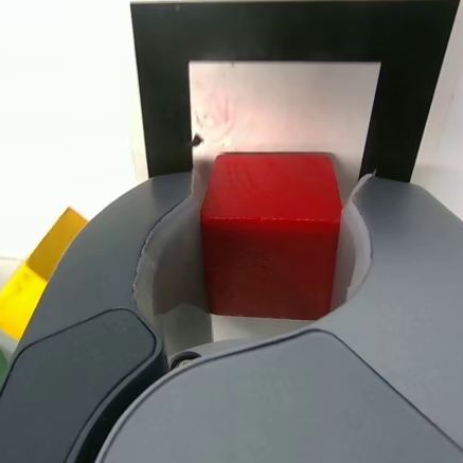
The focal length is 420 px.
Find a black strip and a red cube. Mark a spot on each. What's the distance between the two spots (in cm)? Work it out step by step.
Black strip: at (403, 34), depth ~ 12.4 cm
Red cube: at (271, 207), depth ~ 11.7 cm
Gap across the image ~ 6.7 cm
Depth gap = 12.4 - 11.7 = 0.7 cm
Total distance = sqrt(gap across the image**2 + depth gap**2) = sqrt(6.7**2 + 0.7**2) = 6.7 cm
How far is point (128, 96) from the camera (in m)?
0.147
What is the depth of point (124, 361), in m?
0.067
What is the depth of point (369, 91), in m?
0.135
